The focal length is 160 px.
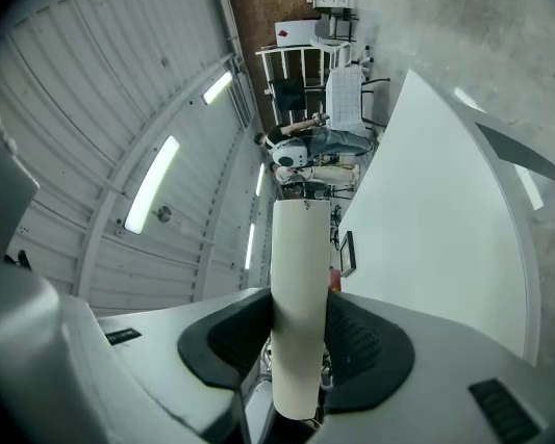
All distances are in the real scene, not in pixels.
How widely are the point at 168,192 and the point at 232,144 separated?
2244 mm

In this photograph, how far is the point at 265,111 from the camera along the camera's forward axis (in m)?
3.79

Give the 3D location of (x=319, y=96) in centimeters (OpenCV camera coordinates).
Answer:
(88.9, -291.4, 289.7)

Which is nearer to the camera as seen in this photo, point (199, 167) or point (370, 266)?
point (370, 266)

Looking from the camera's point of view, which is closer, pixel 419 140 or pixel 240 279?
pixel 419 140

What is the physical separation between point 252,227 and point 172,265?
227.8 cm

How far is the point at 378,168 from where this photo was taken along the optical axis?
22.2cm

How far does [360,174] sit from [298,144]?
130.6cm

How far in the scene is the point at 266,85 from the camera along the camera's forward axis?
3.09m

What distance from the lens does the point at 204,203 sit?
9.207 feet

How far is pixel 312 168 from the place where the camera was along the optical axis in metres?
2.44

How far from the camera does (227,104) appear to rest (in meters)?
3.06

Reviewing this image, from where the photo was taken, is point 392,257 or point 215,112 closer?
point 392,257

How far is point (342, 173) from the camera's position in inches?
93.01

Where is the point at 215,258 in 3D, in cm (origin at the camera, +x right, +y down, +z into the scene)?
(-127.2, 74.3, 313.0)

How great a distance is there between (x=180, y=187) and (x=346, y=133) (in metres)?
2.40

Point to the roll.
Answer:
(300, 256)

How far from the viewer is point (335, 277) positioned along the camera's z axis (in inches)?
76.52
